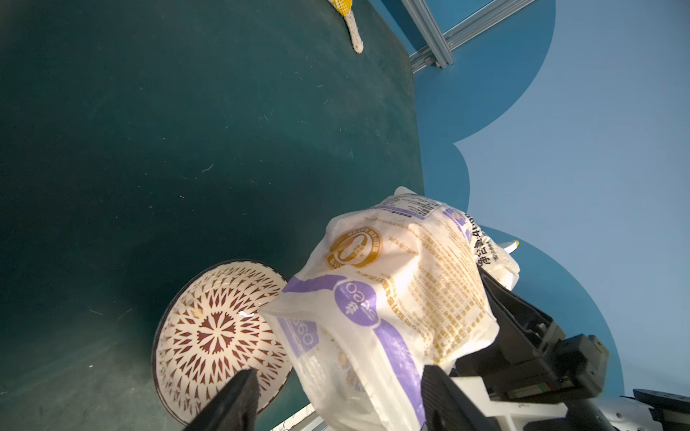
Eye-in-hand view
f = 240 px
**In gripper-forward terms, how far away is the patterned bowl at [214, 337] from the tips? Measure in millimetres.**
83 millimeters or so.

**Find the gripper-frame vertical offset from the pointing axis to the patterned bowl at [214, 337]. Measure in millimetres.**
Shift 80 millimeters down.

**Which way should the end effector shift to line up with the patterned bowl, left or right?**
That's left.

